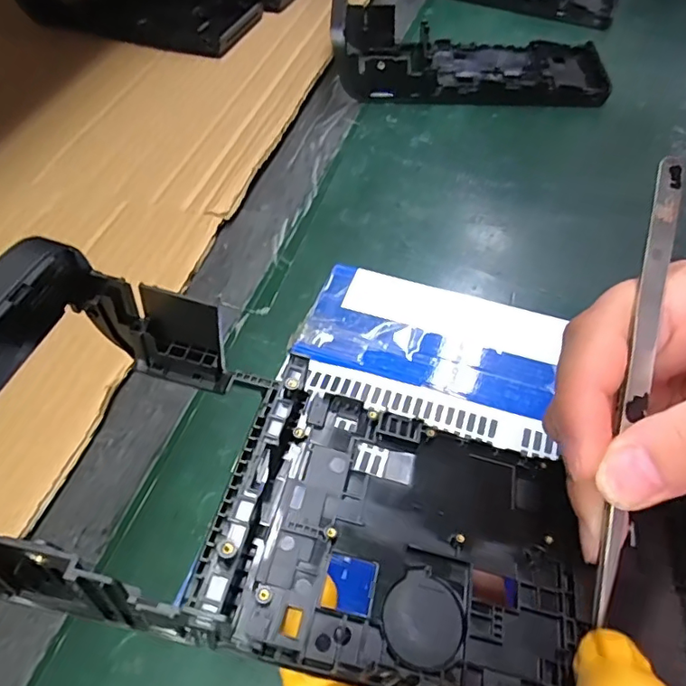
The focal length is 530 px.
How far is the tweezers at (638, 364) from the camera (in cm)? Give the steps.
Edges: (674, 158), (597, 628)
True span across the view ≈ 13.3 cm
Span in pixels = √((674 − 597)² + (628 − 158)²) = 476 px
Distance = focal length × true span / span in pixels = 530 × 13.3 / 476 = 14.8 cm
